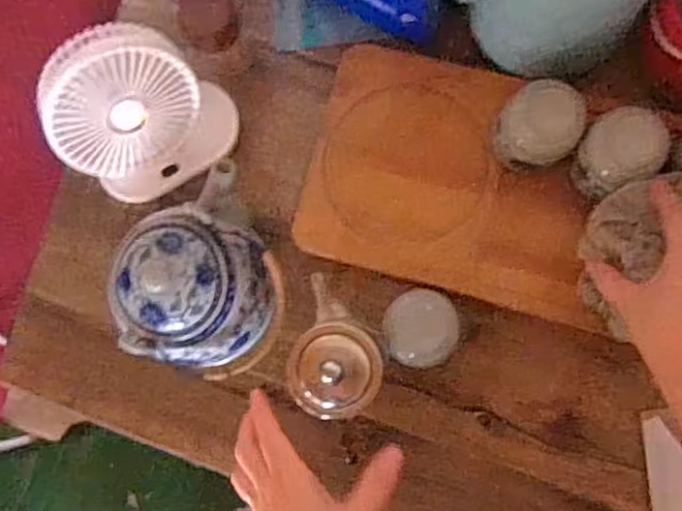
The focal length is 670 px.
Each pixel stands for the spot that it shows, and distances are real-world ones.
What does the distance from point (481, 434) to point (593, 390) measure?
0.103 metres

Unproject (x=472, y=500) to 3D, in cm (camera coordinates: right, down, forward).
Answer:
(11.9, 22.4, 59.7)

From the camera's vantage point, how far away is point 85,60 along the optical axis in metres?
0.498

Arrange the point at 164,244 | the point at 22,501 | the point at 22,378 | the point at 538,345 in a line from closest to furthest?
the point at 164,244
the point at 538,345
the point at 22,378
the point at 22,501

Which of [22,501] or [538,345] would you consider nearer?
[538,345]

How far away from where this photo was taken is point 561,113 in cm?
54.0

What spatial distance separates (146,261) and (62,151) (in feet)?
0.358

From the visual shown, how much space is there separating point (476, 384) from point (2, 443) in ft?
3.001

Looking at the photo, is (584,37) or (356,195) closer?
(584,37)

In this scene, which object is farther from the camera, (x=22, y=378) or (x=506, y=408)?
(x=22, y=378)

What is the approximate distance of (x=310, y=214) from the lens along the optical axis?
0.625m

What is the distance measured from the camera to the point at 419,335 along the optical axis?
1.835 feet

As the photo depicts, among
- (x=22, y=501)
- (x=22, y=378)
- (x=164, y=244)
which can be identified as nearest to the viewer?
(x=164, y=244)

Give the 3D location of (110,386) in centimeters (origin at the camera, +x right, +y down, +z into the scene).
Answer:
(-22.7, 13.0, 64.8)

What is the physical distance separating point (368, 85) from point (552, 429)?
352mm

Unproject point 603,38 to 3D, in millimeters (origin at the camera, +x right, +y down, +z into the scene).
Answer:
(206, -169, 564)

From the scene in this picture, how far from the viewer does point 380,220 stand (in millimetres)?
615

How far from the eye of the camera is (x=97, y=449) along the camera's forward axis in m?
1.400

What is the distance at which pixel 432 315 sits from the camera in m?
0.557

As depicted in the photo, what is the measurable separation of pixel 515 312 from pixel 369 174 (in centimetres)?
17.9

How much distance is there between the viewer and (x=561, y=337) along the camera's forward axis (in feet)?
1.949

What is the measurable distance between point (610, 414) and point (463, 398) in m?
0.126

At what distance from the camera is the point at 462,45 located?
0.635 meters
